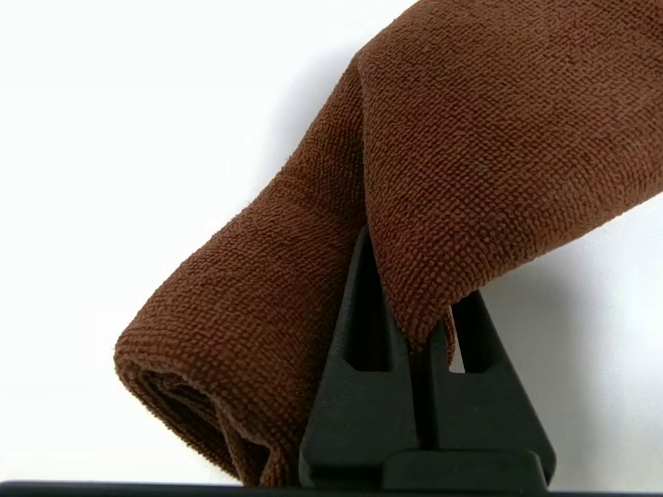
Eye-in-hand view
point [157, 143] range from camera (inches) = 7
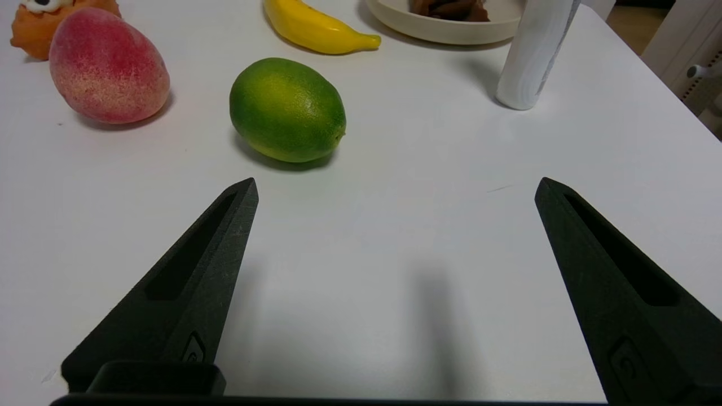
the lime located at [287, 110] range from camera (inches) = 9
